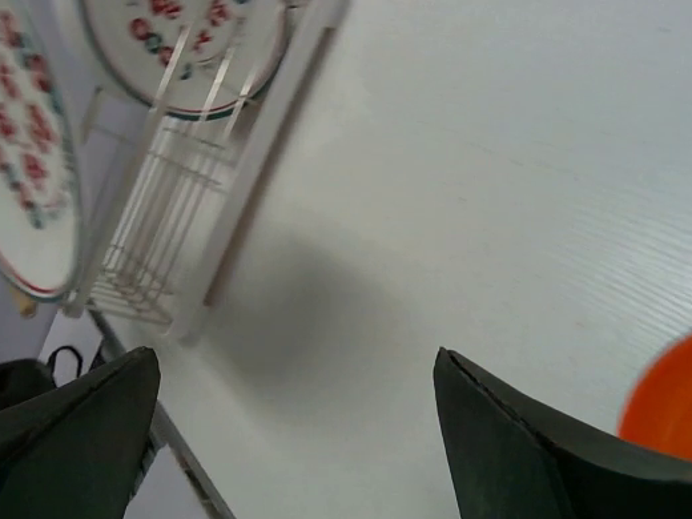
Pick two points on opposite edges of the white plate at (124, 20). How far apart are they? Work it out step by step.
Actual span ≈ 20.1 cm
Edges: (71, 46), (284, 46)
Apparent span = 284 - 71 = 213 px
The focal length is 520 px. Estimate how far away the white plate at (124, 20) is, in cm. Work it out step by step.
Depth = focal length * actual span / apparent span = 520 * 20.1 / 213 = 49.1 cm
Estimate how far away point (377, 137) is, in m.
0.469
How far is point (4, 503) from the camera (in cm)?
7.6
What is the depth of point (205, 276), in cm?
57.4
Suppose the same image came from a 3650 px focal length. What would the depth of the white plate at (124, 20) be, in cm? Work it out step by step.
Depth = focal length * actual span / apparent span = 3650 * 20.1 / 213 = 344.4 cm
